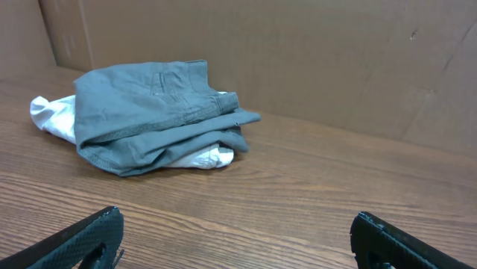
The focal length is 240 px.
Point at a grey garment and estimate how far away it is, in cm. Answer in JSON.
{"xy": [153, 115], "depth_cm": 36.4}
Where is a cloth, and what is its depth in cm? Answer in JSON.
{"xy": [52, 114], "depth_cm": 36.1}
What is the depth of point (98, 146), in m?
0.321
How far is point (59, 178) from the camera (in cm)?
31.3
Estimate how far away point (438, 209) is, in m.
0.398
